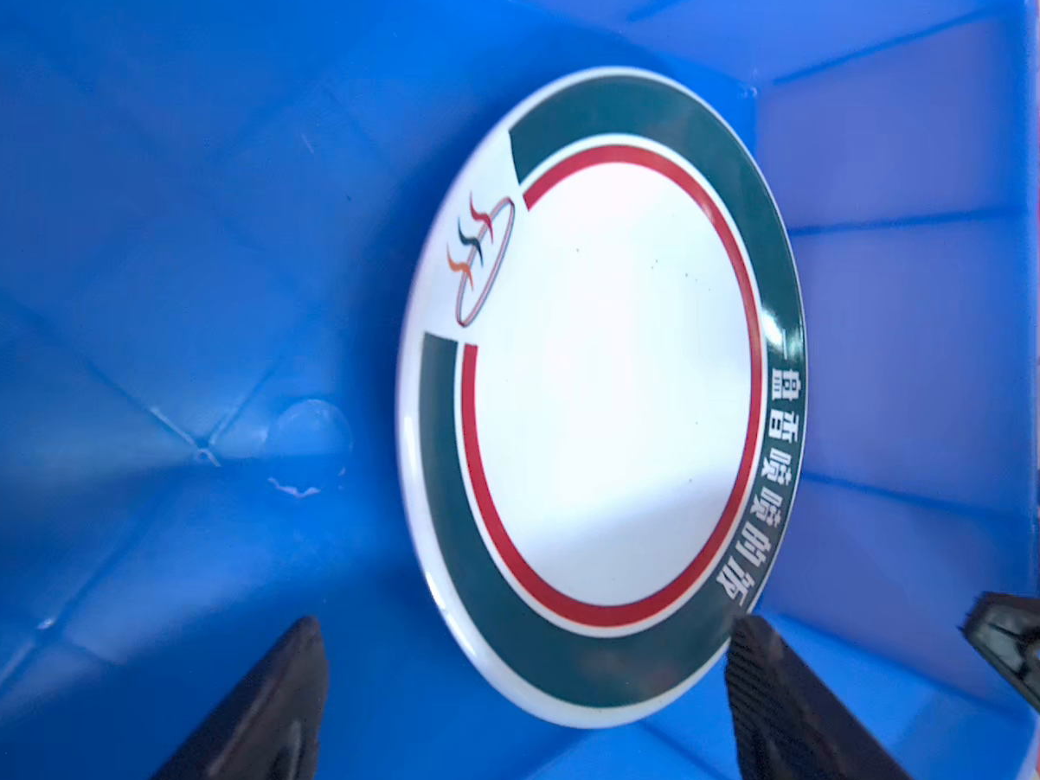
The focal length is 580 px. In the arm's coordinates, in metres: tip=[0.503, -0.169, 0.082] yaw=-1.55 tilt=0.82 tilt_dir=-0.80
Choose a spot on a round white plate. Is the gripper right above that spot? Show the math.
Round white plate: at (612, 386)
Where the gripper would land: (370, 544)
Error right in the image ≈ 0.076 m
Error up in the image ≈ 0.032 m
Image right, in the arm's axes = (cos(yaw), sin(yaw)) = (cos(-1.55), sin(-1.55)) = (0.021, -1.000)
Image up, in the arm's axes = (-sin(yaw), cos(yaw)) = (1.000, 0.021)
Move = error right · image right + error up · image up = 0.076 · (0.021, -1.000) + 0.032 · (1.000, 0.021) = (0.034, -0.075) m
Target = tip + move = (0.503, -0.169) + (0.034, -0.075) = (0.537, -0.244) m
Distance to move = √(0.034² + (-0.075)²) = 0.082 m
Lined up (within 0.02 m)? 0.082 ≥ 0.02, so no
